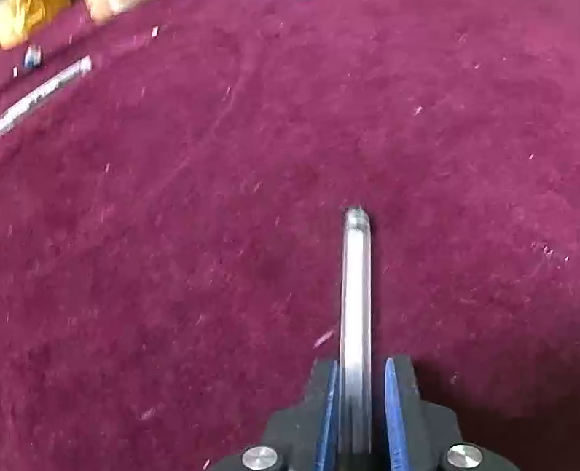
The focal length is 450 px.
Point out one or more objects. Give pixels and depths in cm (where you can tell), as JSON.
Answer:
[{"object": "maroon tablecloth", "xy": [457, 106], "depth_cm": 19.0}, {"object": "clear pen", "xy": [356, 332]}]

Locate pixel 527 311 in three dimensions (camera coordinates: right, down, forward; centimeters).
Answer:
(7.3, 2.4, 12.4)

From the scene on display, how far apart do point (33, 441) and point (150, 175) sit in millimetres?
126

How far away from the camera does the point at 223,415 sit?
0.414ft

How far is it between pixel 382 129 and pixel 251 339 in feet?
0.348

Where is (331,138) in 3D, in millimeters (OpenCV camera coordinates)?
(17, -42, 191)

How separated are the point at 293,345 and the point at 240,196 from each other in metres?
0.070

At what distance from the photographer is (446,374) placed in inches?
4.69

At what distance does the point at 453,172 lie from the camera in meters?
0.166

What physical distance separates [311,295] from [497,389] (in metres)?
0.066

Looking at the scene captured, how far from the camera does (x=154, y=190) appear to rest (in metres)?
0.195

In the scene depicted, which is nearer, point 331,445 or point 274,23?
point 331,445

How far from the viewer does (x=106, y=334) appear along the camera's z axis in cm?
15.3

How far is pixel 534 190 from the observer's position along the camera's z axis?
15.2 centimetres

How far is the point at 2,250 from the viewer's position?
0.198m

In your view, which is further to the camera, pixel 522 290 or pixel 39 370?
pixel 39 370

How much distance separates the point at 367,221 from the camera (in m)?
0.156

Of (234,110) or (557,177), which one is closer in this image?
(557,177)
